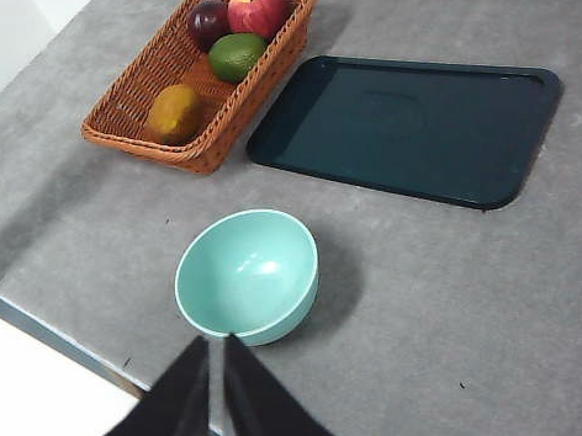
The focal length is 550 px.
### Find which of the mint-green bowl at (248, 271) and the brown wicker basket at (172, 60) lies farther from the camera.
brown wicker basket

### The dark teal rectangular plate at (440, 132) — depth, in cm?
51.3

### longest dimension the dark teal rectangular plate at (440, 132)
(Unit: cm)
26.9

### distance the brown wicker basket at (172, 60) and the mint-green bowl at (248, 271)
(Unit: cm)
33.7

